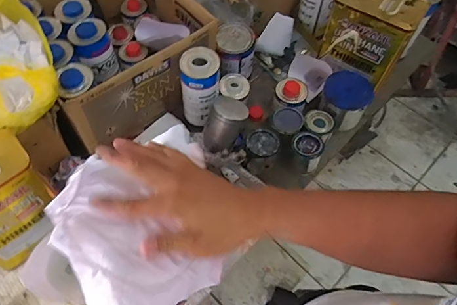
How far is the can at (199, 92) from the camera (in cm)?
85.2
